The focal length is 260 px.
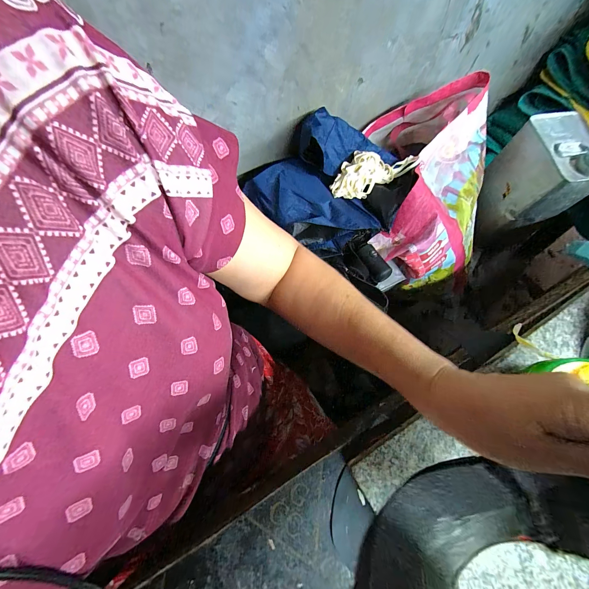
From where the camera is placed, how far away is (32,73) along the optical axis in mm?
107

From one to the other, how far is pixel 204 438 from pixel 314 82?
0.518 metres

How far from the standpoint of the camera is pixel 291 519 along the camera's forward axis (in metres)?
0.258

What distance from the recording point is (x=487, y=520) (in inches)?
7.73

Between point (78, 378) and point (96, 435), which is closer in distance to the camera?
point (78, 378)

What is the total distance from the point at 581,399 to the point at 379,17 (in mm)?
529

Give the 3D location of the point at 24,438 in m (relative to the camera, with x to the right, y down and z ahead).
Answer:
(-0.133, 0.071, 0.130)

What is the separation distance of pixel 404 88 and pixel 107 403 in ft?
2.226

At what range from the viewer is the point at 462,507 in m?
0.200

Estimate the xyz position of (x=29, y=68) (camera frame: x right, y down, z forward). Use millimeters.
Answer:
(-106, -91, 106)

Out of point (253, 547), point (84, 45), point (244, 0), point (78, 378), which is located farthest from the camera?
point (244, 0)

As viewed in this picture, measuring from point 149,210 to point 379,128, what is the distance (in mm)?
562

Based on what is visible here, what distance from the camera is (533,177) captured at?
500 millimetres

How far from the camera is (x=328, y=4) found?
0.352 metres

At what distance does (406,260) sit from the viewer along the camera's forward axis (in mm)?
436

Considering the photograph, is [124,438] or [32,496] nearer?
[32,496]

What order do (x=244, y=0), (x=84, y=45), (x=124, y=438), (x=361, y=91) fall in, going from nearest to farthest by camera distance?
(x=84, y=45), (x=124, y=438), (x=244, y=0), (x=361, y=91)

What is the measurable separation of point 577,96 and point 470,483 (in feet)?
3.034

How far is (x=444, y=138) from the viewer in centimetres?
47.2

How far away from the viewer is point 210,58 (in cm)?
33.5

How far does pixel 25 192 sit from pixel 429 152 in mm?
558

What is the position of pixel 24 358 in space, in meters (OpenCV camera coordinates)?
(-0.122, 0.029, 0.119)

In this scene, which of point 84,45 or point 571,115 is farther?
point 571,115
